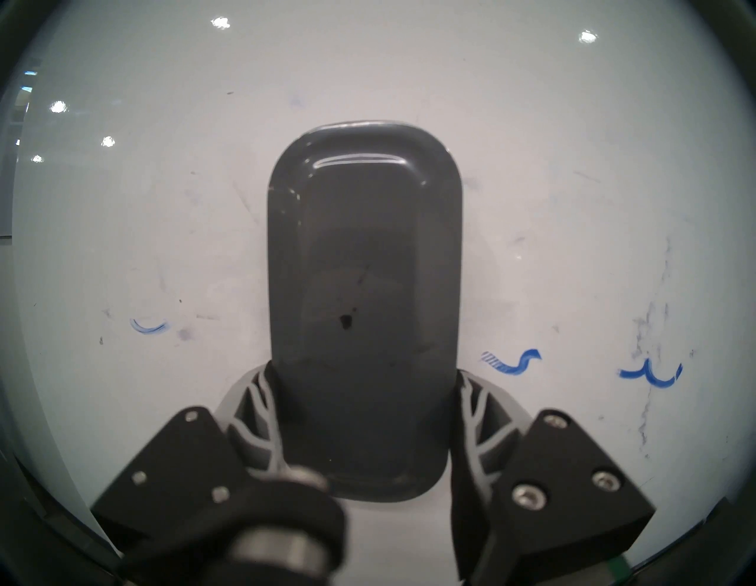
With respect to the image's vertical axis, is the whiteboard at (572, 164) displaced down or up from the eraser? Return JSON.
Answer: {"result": "up"}
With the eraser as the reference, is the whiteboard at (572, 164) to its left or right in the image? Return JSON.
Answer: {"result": "right"}
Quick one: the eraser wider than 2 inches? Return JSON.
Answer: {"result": true}
